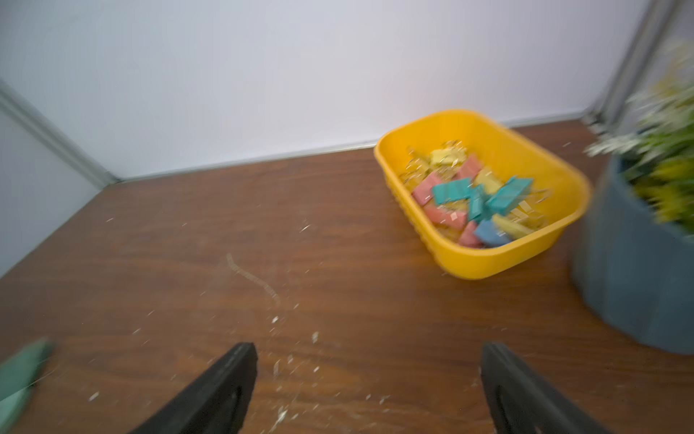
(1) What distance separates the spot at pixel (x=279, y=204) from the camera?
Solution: Its depth is about 447 mm.
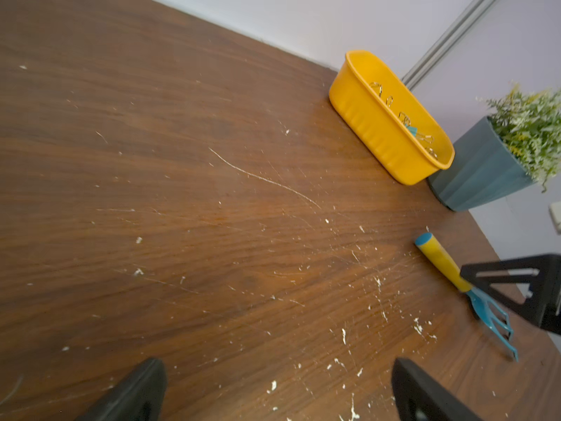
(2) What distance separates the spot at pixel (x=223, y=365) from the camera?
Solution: Its depth is about 160 mm.
